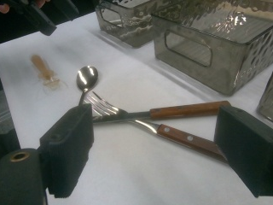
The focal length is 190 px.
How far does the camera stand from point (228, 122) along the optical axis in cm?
8.8

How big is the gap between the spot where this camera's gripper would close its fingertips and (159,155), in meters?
0.099

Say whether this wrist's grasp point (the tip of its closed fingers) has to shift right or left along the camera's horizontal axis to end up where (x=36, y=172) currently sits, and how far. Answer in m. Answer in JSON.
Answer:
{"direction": "left", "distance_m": 0.039}

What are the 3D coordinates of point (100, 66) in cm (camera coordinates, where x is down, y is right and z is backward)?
(-6.5, -6.4, -33.5)

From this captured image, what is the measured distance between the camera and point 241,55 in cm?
20.1

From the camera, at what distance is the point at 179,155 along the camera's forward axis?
0.195 m

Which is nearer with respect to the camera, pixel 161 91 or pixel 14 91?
pixel 161 91

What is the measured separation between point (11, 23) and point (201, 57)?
1.181 m

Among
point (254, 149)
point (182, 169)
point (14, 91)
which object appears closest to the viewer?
point (254, 149)

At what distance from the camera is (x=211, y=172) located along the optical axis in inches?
6.98

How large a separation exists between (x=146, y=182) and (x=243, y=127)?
126 millimetres

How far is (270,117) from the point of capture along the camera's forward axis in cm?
20.4

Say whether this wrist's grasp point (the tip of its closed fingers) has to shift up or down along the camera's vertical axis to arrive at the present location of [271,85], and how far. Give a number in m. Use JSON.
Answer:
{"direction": "up", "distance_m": 0.024}

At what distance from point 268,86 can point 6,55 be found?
0.489 metres

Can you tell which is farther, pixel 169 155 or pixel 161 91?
pixel 161 91

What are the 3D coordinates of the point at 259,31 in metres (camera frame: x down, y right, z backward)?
(-0.136, 0.236, -0.351)

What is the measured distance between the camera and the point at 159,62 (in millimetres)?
320

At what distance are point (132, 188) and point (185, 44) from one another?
0.669 feet

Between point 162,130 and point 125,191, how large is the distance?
0.074 m

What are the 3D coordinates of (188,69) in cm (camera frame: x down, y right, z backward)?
(-4.9, 7.7, -27.5)

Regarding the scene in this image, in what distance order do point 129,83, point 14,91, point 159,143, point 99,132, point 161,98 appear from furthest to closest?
point 14,91 > point 129,83 > point 161,98 > point 99,132 > point 159,143

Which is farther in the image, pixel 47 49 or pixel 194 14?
pixel 47 49

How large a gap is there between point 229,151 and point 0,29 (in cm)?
131.9

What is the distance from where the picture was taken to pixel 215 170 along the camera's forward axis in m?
0.178

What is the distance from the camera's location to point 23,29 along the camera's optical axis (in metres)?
1.088

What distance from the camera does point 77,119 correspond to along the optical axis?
82 mm

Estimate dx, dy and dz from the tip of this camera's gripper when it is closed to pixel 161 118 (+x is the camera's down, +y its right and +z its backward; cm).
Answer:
(1.3, 2.2, -11.5)
